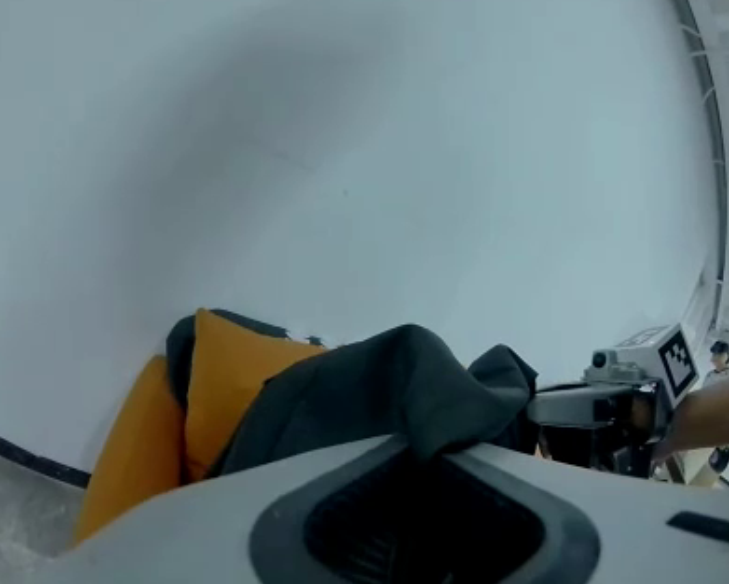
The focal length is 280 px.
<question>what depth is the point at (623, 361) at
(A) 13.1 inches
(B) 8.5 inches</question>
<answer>(B)</answer>
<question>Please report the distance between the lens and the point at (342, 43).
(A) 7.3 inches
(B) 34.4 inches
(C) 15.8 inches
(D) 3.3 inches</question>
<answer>(C)</answer>
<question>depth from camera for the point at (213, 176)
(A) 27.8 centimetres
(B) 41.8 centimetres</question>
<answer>(B)</answer>
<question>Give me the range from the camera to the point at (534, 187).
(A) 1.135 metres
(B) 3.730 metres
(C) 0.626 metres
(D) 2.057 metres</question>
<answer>(C)</answer>
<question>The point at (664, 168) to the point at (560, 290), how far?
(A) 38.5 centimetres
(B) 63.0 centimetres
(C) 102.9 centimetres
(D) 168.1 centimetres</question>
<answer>(C)</answer>
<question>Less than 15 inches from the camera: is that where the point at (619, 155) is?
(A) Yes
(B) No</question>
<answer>(B)</answer>
